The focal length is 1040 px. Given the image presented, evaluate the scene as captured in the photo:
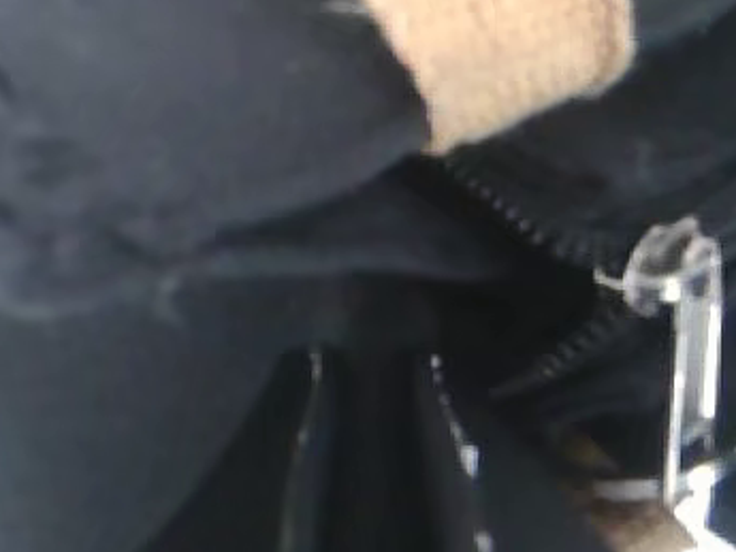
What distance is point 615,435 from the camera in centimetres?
11.8

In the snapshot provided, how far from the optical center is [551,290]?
119 mm

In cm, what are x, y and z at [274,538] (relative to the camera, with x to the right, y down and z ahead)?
(-0.7, 2.0, 8.2)

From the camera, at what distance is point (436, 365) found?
114 mm

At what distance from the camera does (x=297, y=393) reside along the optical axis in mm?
106

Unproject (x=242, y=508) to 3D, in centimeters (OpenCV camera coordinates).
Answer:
(-1.0, 1.8, 8.6)

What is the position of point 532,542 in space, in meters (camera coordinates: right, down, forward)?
(0.012, 0.020, 0.083)

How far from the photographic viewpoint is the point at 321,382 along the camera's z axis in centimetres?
10.8

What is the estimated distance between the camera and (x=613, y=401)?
117 millimetres

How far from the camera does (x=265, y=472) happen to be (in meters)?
0.092

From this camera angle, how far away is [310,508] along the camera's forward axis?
8.8 cm

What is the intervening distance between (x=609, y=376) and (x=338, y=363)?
30mm

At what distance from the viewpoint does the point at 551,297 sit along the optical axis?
11.9 cm

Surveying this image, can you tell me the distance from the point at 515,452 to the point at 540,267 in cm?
2.8
